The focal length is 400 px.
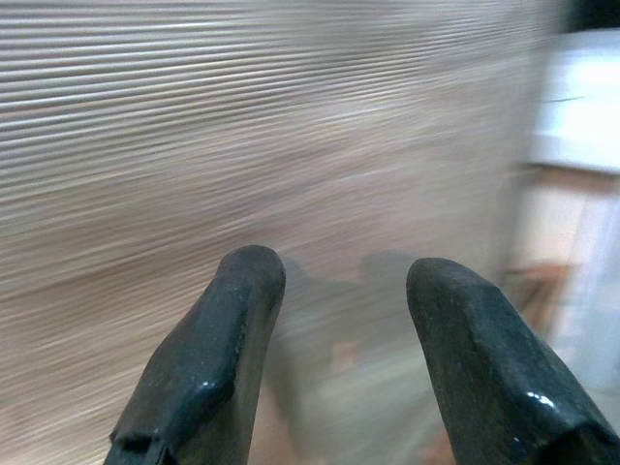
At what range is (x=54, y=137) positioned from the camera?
0.084 meters

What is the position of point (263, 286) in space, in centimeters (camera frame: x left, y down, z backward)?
(1.0, 1.1, -8.0)

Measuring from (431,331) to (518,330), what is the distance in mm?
22

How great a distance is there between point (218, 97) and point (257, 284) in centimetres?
5.4

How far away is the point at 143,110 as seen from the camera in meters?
0.093

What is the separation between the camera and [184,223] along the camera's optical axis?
104 mm

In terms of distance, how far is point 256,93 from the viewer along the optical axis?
0.358ft

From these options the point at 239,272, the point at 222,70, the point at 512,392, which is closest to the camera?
the point at 512,392

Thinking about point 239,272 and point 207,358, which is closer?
point 207,358

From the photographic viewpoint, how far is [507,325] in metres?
0.064

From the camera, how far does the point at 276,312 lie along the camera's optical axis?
0.096 m

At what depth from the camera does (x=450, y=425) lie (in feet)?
0.251

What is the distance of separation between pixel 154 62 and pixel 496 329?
0.301 ft

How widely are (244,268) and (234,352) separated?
0.023m

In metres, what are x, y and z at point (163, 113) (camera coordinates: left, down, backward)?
(0.037, -0.029, -0.096)

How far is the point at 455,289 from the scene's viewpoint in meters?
0.075

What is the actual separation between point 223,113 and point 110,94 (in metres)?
0.027

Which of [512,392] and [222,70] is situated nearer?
[512,392]

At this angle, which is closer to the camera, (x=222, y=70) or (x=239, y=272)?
(x=239, y=272)

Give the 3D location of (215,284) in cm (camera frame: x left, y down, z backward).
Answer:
(1.9, 1.0, -7.6)

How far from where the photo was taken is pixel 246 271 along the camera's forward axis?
8.0 cm

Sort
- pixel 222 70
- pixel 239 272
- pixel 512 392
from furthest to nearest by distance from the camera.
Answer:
pixel 222 70
pixel 239 272
pixel 512 392

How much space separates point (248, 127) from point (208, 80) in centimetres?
1.6
